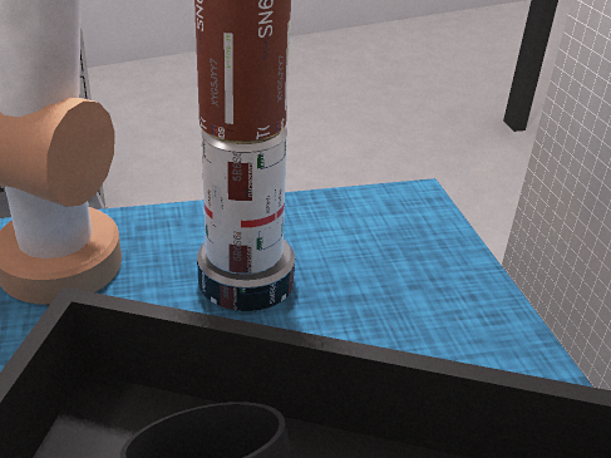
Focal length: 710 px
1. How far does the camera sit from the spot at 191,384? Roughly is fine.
approx. 51 cm
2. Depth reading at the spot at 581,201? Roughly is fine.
approx. 74 cm
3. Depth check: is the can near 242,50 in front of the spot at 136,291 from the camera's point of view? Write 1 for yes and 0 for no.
1
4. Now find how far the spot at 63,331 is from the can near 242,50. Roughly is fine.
approx. 23 cm
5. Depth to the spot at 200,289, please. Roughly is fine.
approx. 61 cm
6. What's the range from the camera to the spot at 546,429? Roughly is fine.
approx. 46 cm
